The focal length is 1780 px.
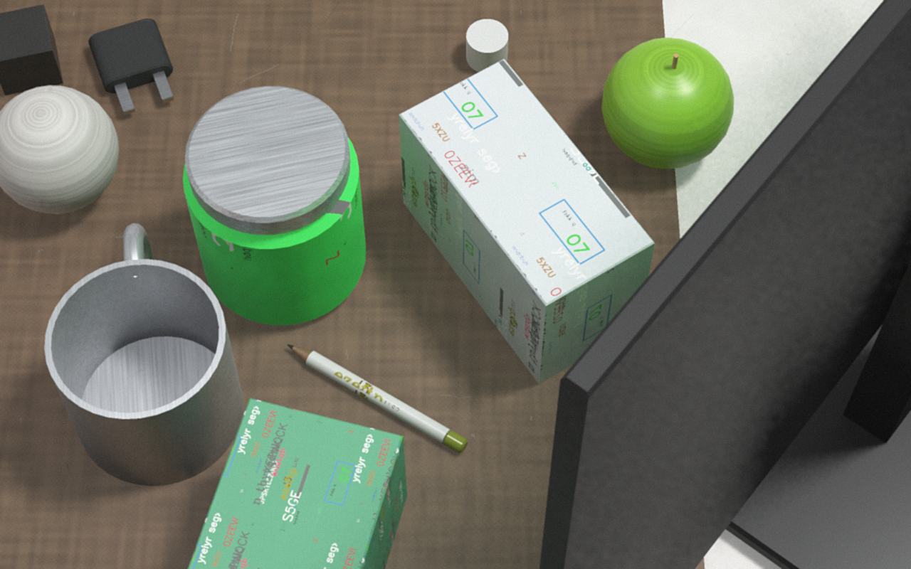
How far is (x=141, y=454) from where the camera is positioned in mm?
836

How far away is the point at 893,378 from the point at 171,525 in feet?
1.146

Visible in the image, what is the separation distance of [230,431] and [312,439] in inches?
3.26

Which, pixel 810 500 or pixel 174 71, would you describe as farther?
pixel 174 71

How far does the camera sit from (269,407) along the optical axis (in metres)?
0.810

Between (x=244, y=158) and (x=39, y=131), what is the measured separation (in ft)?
0.402

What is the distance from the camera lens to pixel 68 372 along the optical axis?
0.858 metres

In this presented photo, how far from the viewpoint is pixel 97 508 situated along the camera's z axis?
0.863 m

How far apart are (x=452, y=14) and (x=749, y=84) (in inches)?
6.79

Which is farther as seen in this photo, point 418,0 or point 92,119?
point 418,0

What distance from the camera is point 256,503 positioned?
0.787 m

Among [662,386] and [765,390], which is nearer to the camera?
[662,386]

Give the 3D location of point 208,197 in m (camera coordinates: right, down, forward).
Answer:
(-0.116, -0.041, 0.830)

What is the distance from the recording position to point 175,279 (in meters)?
0.848

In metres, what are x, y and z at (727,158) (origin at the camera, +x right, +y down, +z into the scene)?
(0.148, -0.069, 0.965)

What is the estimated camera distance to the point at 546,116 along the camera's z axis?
2.869 ft

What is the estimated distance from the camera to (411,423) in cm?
87.9
